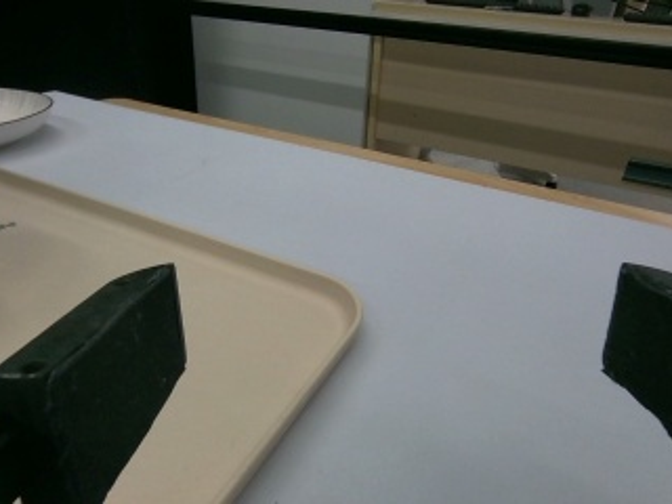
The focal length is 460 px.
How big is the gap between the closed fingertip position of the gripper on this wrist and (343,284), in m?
0.135

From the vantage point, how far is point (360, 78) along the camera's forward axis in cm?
143.3

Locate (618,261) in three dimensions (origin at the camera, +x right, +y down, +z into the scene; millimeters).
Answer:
(195, 7, 306)

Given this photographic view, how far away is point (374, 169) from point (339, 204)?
0.304ft

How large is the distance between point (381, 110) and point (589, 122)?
61.0cm

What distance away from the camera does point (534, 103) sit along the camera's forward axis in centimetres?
123.9

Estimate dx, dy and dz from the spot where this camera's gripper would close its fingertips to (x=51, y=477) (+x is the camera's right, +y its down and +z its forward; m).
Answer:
(-0.051, 0.023, -0.051)

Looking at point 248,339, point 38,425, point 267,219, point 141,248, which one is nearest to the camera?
point 38,425

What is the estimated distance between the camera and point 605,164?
4.003 feet

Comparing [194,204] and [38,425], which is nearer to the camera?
[38,425]

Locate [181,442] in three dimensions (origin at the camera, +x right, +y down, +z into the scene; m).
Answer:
(-0.057, 0.071, 0.171)

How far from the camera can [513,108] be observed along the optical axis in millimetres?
1269

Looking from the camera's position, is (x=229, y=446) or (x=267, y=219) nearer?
(x=229, y=446)

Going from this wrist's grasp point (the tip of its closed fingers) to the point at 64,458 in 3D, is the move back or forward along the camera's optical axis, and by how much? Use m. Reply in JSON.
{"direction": "back", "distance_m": 0.051}

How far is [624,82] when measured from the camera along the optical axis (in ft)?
3.656

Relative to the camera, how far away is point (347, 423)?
0.604ft

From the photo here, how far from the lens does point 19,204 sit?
33.6 centimetres

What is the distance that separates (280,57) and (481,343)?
1.502m

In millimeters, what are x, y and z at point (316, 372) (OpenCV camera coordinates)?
(-8, 51, 192)

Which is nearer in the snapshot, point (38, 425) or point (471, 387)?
point (38, 425)

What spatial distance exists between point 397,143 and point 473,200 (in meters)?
1.184

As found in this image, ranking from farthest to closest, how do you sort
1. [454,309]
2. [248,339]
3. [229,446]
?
1. [454,309]
2. [248,339]
3. [229,446]

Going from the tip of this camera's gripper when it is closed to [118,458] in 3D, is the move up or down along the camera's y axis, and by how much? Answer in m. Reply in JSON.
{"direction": "down", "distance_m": 0.026}

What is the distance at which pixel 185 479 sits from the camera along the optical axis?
0.158m

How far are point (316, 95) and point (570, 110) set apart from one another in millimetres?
786

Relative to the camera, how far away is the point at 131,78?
1.051 m

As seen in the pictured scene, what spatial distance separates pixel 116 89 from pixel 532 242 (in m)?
1.039
